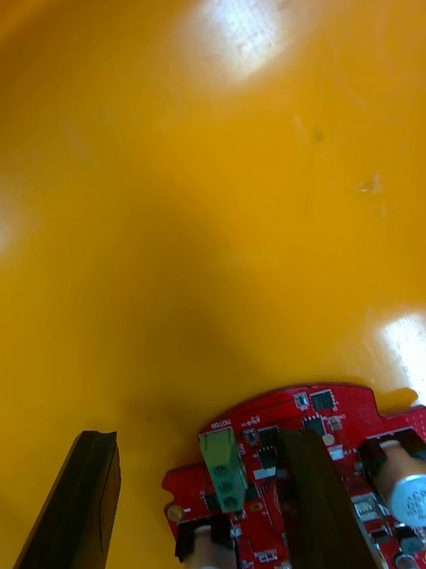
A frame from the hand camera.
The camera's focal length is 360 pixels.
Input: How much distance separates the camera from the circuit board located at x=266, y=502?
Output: ~11.4 cm
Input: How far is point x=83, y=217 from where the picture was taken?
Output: ~8.8 cm
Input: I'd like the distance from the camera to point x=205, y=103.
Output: ~8.0 cm
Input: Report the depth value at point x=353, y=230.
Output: ~9.2 cm
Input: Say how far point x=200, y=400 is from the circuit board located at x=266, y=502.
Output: ~4.0 cm
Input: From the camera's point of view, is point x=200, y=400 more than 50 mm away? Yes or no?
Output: yes
